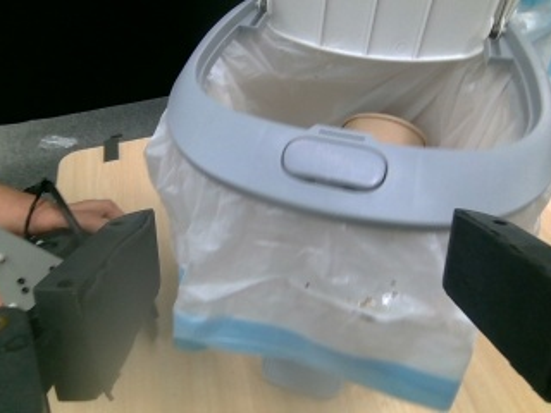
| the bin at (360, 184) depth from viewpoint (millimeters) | 144 |
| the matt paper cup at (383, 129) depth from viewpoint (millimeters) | 292 |
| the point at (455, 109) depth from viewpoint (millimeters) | 277 |
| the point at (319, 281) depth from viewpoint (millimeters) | 167 |
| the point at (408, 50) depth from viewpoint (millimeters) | 250 |
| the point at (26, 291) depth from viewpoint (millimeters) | 262 |
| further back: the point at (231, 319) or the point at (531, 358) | point at (231, 319) |
